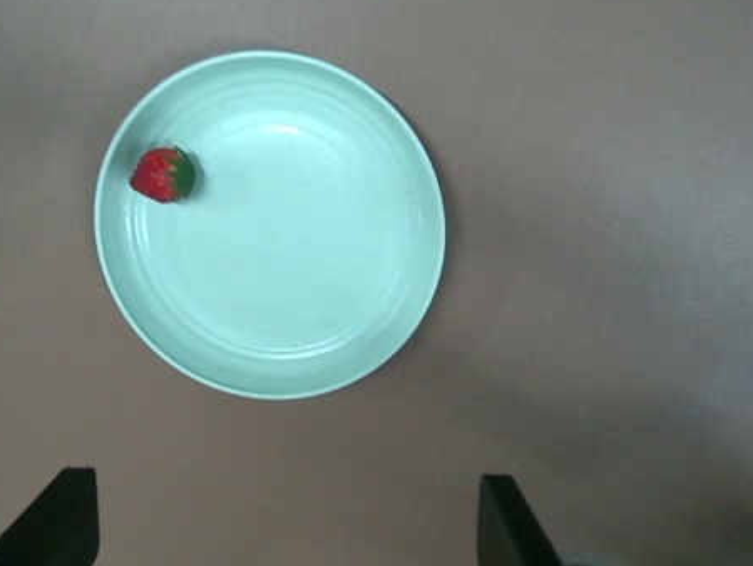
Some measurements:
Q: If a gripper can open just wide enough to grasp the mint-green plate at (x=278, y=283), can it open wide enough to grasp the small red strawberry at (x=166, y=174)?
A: Yes
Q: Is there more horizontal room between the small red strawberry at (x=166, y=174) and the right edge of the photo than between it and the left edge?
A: Yes
